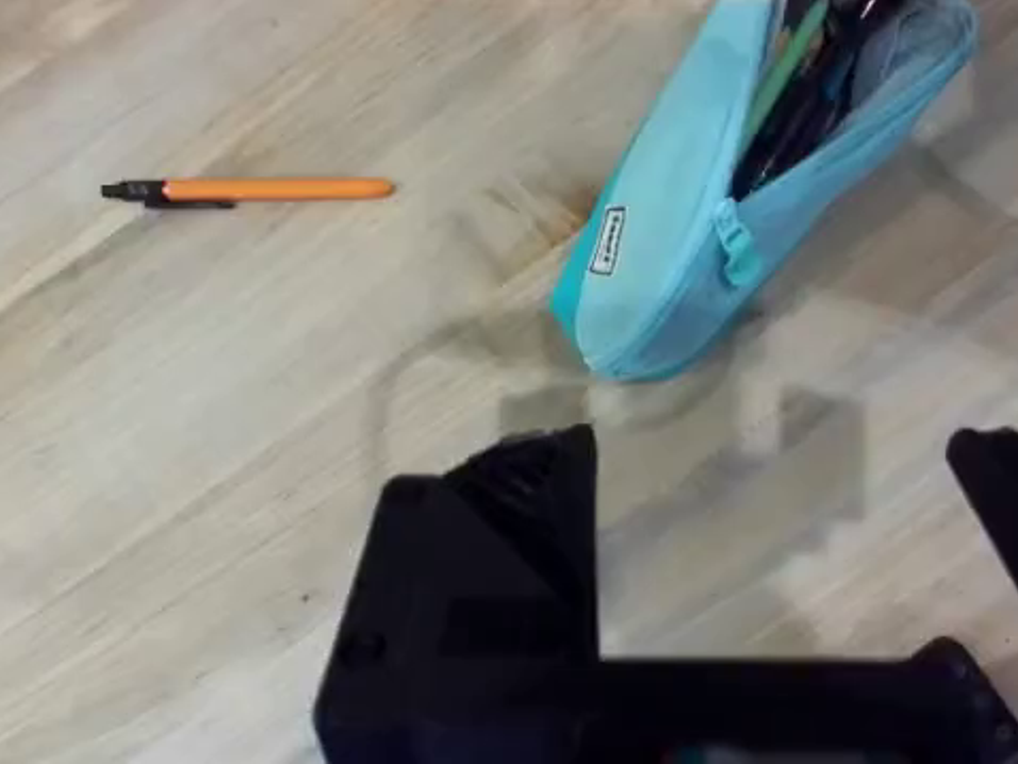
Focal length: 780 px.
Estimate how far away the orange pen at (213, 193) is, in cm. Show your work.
True size ≈ 14.7 cm
Opposite edges: (103, 195), (392, 192)
Size in pixels = sqrt((392 - 103)^2 + (195 - 192)^2) = 289 px
Depth = focal length * true size / size in pixels = 780 * 14.7 / 289 = 39.7 cm
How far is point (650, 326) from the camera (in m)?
0.328
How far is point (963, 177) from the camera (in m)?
0.412
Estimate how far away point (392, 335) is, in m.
0.405
